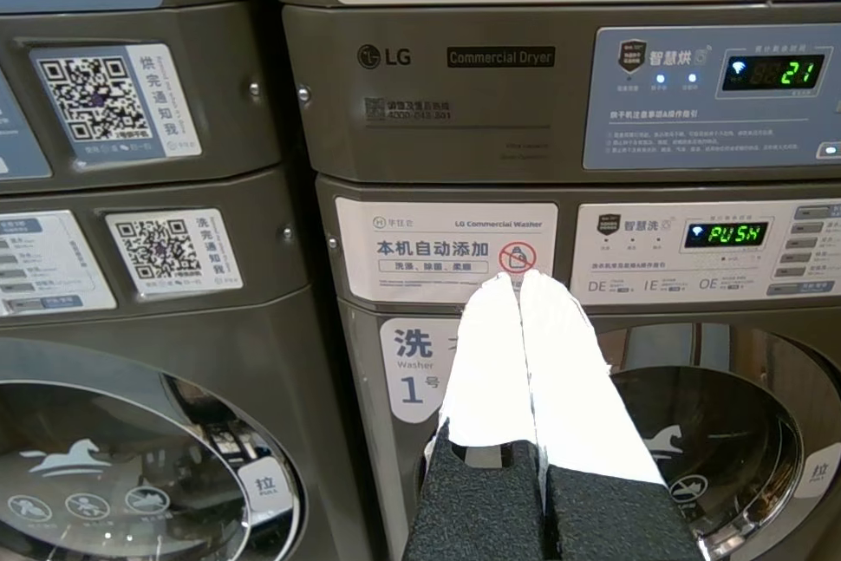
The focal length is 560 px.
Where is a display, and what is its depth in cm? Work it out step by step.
Location: (756, 72)
Endpoints: (725, 73), (820, 72)
Apparent span = √((820 − 725)² + (73 − 72)²) = 95 px
Actual span ≈ 6.9 cm
Depth = focal length × actual span ÷ apparent span = 560 × 6.9 ÷ 95 = 40.7 cm
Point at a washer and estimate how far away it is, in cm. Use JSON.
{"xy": [736, 159], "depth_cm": 43.6}
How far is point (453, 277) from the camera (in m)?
0.510
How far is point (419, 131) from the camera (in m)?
0.429
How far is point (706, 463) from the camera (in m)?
0.709
